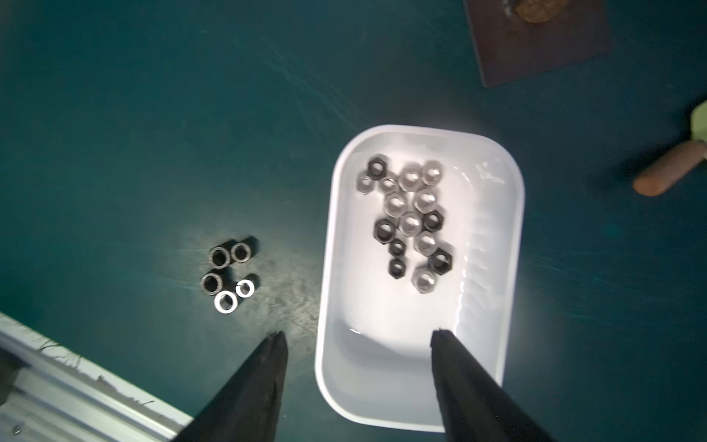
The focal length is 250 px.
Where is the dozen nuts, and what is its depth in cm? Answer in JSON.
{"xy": [411, 223], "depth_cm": 27.1}
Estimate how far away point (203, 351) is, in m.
0.281
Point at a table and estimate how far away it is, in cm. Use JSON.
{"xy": [115, 153], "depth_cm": 27.2}
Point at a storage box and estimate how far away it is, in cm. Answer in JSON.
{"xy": [382, 367], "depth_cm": 27.3}
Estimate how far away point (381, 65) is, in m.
0.271
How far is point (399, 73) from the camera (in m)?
0.272
